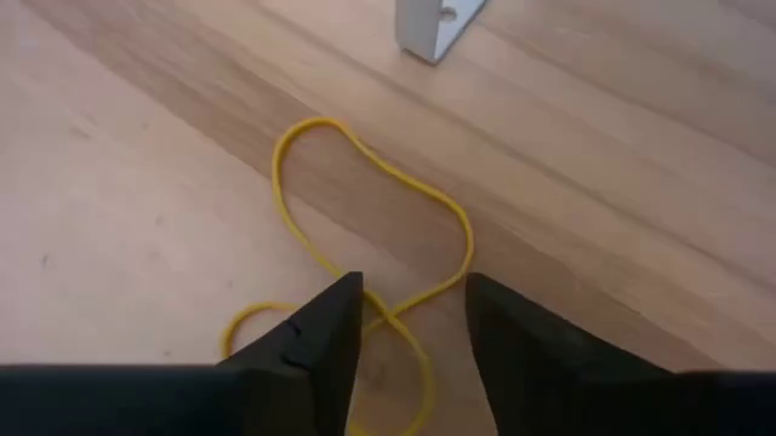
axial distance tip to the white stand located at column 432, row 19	3.5 centimetres
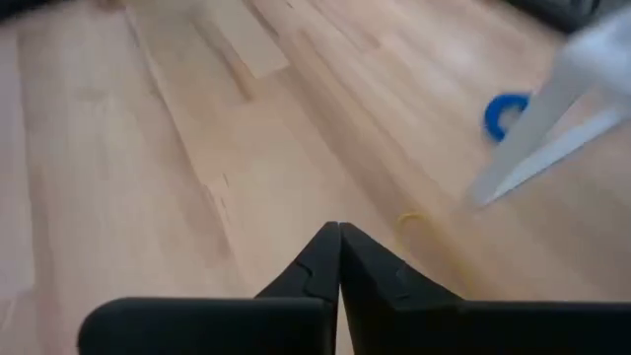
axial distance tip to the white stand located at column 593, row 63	3.5 centimetres
